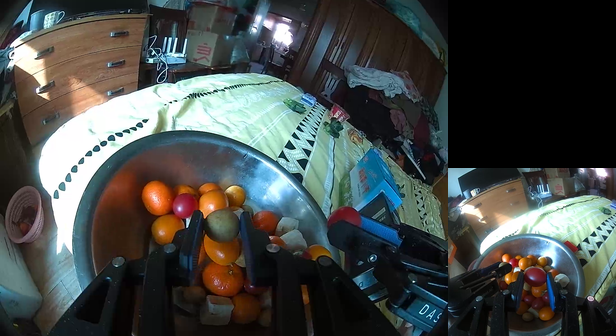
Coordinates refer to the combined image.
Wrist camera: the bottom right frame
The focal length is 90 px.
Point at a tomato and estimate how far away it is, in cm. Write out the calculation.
Pixel: (535, 277)
Edge pixels: (534, 266), (536, 287)
Size in pixels = √((536 - 534)² + (287 - 266)²) = 21 px
True size ≈ 2.7 cm
Depth = focal length × true size / size in pixels = 90 × 2.7 / 21 = 11.6 cm
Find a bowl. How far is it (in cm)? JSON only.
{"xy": [564, 254], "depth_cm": 24.4}
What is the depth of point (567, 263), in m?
0.233
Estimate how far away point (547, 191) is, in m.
1.204
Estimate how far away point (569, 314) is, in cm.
4.8
